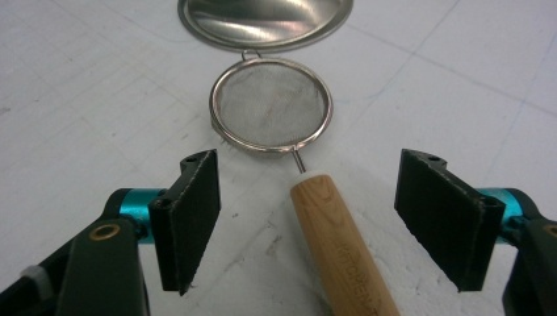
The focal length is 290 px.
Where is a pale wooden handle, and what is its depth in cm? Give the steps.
Pixel: (339, 240)
Edge pixels: (317, 264), (363, 241)
Apparent span = √((363 - 317)² + (264 - 241)²) = 51 px
True span ≈ 2.1 cm
Distance = focal length × true span / apparent span = 290 × 2.1 / 51 = 11.9 cm
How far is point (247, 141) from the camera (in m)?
0.16
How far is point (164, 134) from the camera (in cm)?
17.0
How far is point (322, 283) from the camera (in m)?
0.12
